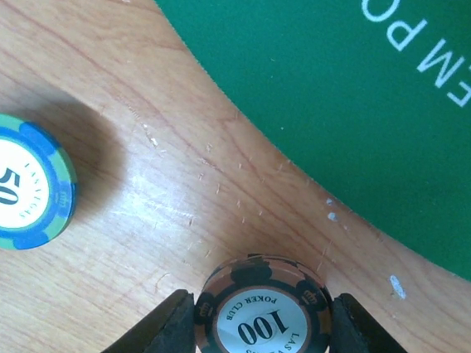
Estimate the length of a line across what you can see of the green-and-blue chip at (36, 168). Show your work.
True size: about 3.6 cm
Edges: (36, 125), (36, 247)
Size in pixels = 247 - 125 = 122 px
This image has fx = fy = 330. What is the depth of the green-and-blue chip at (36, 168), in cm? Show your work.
Depth = focal length * true size / size in pixels = 330 * 3.6 / 122 = 9.7 cm
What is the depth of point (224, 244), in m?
0.11
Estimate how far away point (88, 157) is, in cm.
10.6
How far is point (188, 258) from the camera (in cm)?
11.3
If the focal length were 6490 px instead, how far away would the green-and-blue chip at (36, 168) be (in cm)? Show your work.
Depth = focal length * true size / size in pixels = 6490 * 3.6 / 122 = 191.5 cm
